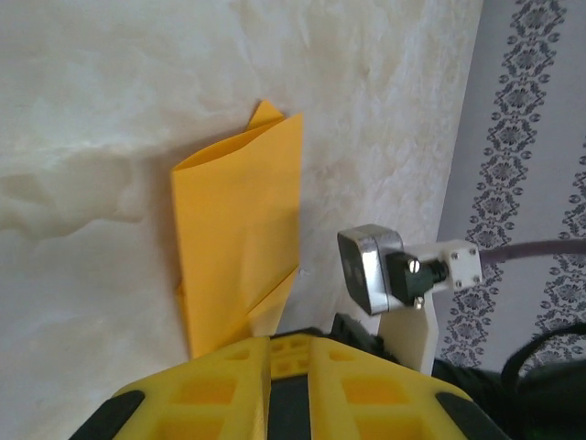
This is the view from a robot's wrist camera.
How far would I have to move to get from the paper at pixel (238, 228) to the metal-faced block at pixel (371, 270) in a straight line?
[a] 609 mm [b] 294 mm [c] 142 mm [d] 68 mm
d
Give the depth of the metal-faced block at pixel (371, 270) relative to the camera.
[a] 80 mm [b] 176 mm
b
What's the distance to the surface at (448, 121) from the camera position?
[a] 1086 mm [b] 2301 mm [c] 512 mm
c
